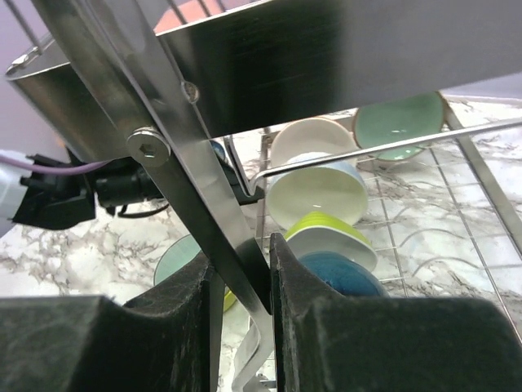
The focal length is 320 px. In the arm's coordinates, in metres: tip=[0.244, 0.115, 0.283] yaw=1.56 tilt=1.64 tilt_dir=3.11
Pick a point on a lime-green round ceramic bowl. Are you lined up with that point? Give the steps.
Lime-green round ceramic bowl: pixel (320, 232)
Going straight down, the gripper lands at: (331, 389)
Error right in the image ~ 0.022 m, after correcting for the viewing angle (in raw pixels, the point is left of the landing spot)
Error up in the image ~ 0.107 m
Image right, in the arm's axes = (cos(yaw), sin(yaw)) = (cos(1.56), sin(1.56)) = (0.011, 1.000)
Image up, in the arm's axes = (-sin(yaw), cos(yaw)) = (-1.000, 0.011)
Move = error right * image right + error up * image up = 0.022 * (0.011, 1.000) + 0.107 * (-1.000, 0.011) = (-0.107, 0.023) m
Target = tip + move = (0.244, 0.115) + (-0.107, 0.023) = (0.137, 0.138) m
Length of the move = sqrt((-0.107)**2 + 0.023**2) = 0.109 m
Lined up (within 0.02 m)? 0.109 >= 0.02, so no
